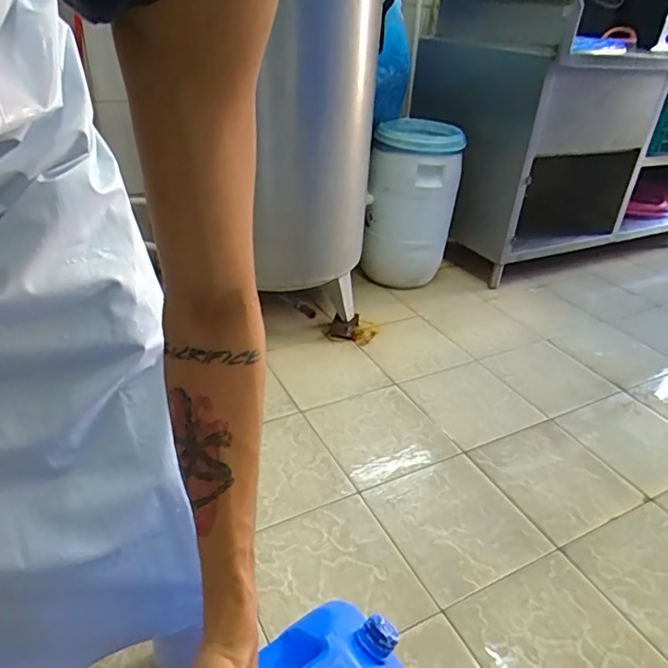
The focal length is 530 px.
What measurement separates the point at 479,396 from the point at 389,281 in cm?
62.4

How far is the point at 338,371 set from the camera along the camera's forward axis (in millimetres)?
1497

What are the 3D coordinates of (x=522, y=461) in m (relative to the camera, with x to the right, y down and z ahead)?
(0.436, 0.297, 1.240)

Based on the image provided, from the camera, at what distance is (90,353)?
485mm

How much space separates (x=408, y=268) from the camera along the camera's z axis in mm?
1832

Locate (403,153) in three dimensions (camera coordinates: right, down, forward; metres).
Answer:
(0.214, -0.557, 1.648)

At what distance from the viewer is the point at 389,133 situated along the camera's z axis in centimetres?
165.1

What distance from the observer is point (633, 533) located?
3.633 ft

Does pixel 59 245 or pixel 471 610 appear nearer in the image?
pixel 59 245

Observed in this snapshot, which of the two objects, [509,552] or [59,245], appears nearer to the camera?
[59,245]

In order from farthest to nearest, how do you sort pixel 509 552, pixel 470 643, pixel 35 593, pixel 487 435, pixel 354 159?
1. pixel 354 159
2. pixel 487 435
3. pixel 509 552
4. pixel 470 643
5. pixel 35 593

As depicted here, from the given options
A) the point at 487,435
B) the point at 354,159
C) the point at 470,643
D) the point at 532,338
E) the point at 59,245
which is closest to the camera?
the point at 59,245

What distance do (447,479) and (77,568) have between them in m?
0.829

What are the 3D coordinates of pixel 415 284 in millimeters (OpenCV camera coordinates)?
(289, -177, 1905)

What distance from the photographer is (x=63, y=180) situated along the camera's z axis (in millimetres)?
450

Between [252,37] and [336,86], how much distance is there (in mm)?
1263

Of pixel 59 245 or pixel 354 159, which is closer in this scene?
pixel 59 245

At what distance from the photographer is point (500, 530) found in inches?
43.05

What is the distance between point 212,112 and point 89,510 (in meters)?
0.436

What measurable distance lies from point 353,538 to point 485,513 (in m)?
0.291

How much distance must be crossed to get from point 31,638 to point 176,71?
60.0 cm

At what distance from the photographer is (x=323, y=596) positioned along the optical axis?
3.123 ft

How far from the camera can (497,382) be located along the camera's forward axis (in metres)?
1.447
